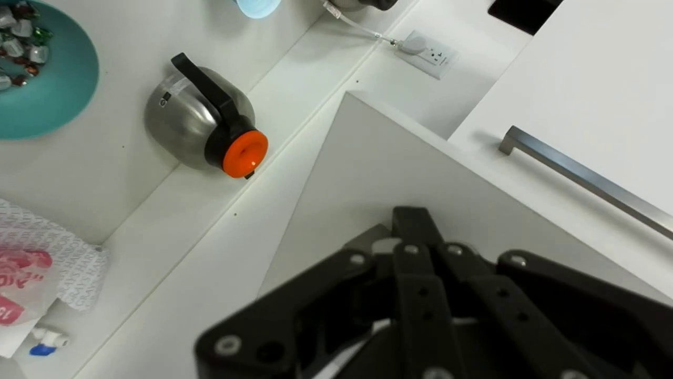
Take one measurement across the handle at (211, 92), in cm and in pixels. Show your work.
True span ≈ 13.0 cm
Edges: (180, 54), (234, 120)
Span in the image = √((234 - 180)² + (120 - 54)²) = 85 px
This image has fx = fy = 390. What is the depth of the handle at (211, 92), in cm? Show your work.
Distance from the camera = focal length · true span / span in the image = 390 · 13.0 / 85 = 59.6 cm
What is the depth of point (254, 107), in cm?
81.1
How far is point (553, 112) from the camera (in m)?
0.41
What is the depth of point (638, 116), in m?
0.40
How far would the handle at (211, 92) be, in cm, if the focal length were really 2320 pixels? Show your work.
Distance from the camera = focal length · true span / span in the image = 2320 · 13.0 / 85 = 354.8 cm
